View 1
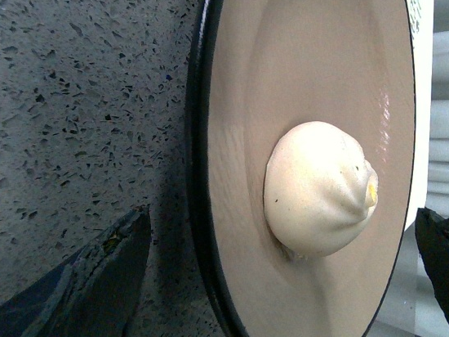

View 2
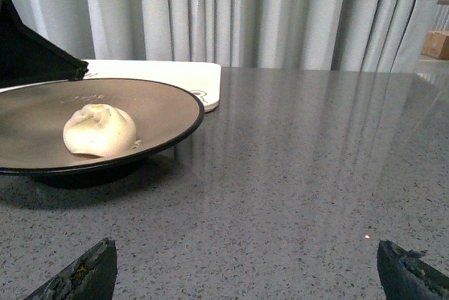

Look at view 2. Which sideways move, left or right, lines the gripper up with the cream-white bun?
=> left
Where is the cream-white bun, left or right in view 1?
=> right
